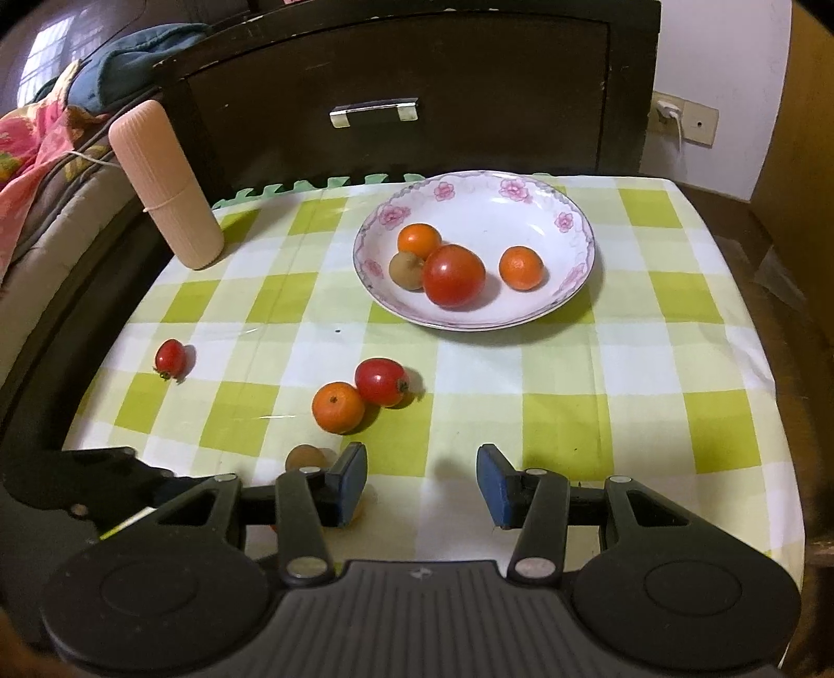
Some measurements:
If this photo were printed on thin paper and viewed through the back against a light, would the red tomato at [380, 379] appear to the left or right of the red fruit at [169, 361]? Left.
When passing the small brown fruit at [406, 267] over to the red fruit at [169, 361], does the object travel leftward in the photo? Yes.
